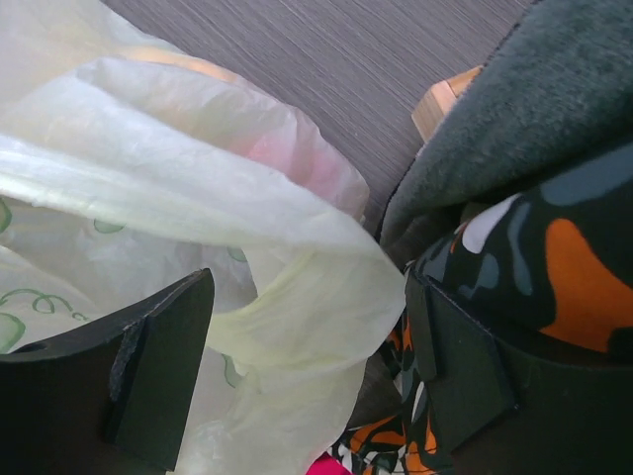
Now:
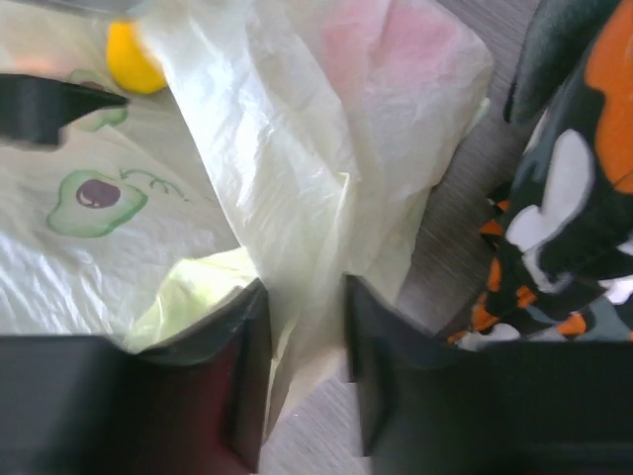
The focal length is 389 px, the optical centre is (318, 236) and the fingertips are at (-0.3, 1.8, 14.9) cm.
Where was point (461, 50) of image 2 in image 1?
[350, 186]
